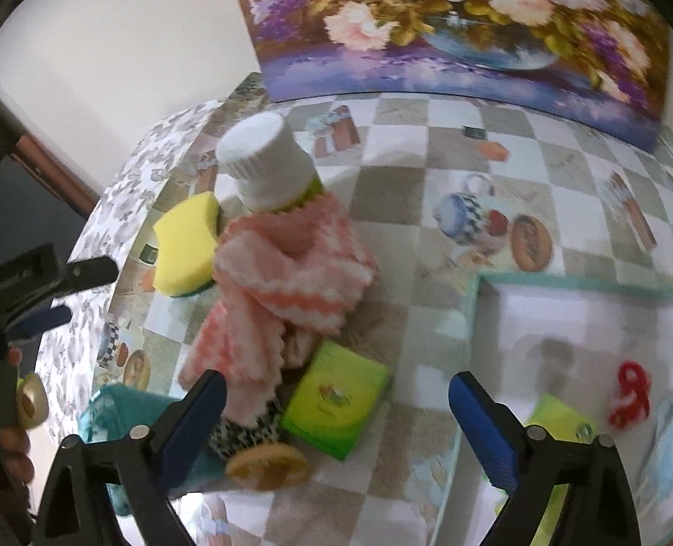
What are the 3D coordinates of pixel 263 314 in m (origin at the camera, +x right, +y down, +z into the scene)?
(-0.044, 0.025, 0.166)

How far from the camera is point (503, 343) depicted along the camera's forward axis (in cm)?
15.9

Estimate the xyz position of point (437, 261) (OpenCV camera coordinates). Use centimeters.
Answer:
(7.4, -0.9, 20.0)

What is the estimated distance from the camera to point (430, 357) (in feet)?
0.566

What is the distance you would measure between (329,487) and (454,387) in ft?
0.390

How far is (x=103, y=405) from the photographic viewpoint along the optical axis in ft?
0.383

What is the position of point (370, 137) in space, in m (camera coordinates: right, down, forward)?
(0.036, -0.145, 0.276)

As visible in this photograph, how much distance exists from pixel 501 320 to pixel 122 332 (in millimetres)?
348

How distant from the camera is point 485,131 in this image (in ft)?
0.800

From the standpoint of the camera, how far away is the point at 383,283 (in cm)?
20.4

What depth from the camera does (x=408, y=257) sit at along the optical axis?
207 millimetres

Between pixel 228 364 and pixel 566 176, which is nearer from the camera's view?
pixel 228 364

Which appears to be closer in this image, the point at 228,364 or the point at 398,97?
the point at 228,364

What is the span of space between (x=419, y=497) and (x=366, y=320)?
128 mm

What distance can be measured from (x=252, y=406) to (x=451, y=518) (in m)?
0.148

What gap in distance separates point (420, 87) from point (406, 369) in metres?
0.327

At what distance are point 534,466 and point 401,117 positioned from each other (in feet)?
1.066

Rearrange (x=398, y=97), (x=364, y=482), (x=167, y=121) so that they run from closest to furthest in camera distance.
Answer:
(x=364, y=482) < (x=398, y=97) < (x=167, y=121)

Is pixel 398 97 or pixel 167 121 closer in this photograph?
pixel 398 97

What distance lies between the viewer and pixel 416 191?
0.231 m

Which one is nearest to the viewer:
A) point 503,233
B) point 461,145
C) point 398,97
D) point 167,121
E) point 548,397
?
point 548,397

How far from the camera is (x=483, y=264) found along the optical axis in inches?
7.44

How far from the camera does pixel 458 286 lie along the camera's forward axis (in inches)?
7.38
